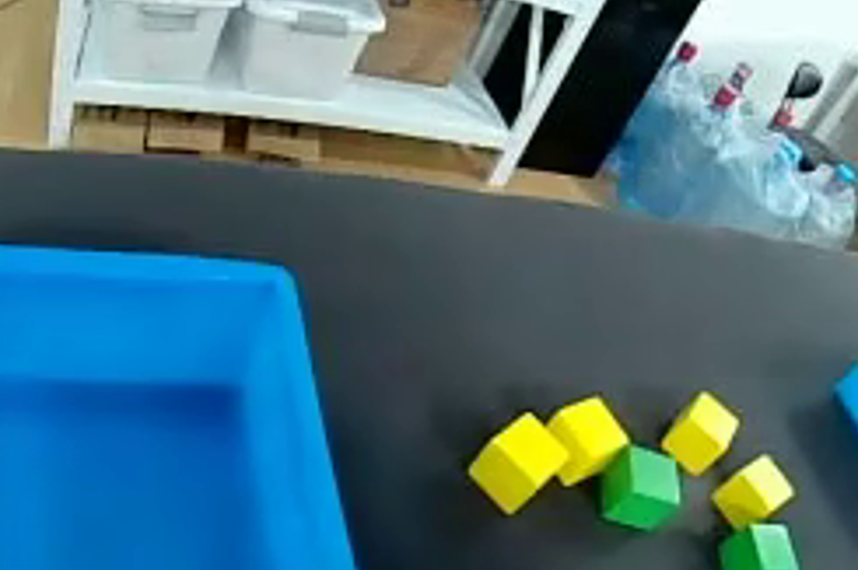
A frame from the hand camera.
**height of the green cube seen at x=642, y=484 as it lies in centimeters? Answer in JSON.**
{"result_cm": 2.7}

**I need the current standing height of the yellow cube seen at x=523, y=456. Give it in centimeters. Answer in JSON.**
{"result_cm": 2.9}

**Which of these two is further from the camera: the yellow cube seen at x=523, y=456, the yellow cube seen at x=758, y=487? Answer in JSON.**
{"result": "yellow cube seen at x=758, y=487"}

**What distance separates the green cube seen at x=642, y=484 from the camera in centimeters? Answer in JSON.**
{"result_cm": 35.4}

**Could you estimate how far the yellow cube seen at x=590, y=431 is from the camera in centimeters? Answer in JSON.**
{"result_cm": 36.4}

